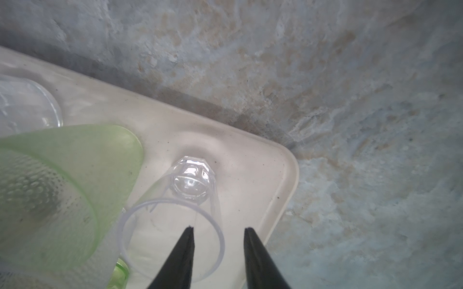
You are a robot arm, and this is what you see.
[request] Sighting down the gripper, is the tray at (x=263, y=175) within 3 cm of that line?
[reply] Nope
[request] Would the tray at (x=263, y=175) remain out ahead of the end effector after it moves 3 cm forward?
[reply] Yep
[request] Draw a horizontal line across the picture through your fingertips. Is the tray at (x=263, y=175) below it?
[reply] Nope
